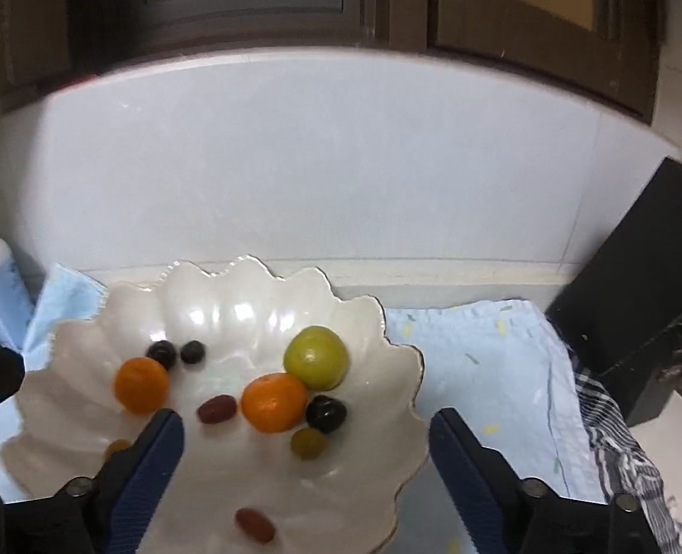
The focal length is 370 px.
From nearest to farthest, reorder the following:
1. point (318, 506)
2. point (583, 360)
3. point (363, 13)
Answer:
point (318, 506) → point (583, 360) → point (363, 13)

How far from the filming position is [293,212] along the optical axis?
0.32 m

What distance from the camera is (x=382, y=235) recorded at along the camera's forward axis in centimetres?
34.0

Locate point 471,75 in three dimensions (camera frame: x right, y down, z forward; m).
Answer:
(0.111, -0.169, 0.260)

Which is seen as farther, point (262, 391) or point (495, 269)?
point (495, 269)

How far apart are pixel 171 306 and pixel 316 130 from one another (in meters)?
0.20

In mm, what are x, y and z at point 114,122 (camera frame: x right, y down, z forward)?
(-183, -134, 244)

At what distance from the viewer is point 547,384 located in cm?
28.2

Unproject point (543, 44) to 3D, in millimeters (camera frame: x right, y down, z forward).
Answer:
(226, -258, 298)

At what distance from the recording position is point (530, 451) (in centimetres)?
23.9

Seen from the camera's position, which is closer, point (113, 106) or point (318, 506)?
point (318, 506)

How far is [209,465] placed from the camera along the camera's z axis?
216mm

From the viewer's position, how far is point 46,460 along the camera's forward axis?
15.7cm

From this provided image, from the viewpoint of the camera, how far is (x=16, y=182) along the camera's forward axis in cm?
24.6

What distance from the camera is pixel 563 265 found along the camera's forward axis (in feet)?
1.26

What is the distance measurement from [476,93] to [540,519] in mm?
305

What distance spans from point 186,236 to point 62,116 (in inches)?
6.58

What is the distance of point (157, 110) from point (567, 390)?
42.4 cm

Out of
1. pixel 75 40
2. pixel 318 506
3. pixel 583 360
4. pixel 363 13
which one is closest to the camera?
pixel 318 506

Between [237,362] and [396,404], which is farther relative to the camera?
[237,362]

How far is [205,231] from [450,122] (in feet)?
0.77

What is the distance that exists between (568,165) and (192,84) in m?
0.35

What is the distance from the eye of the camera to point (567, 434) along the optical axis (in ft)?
0.81
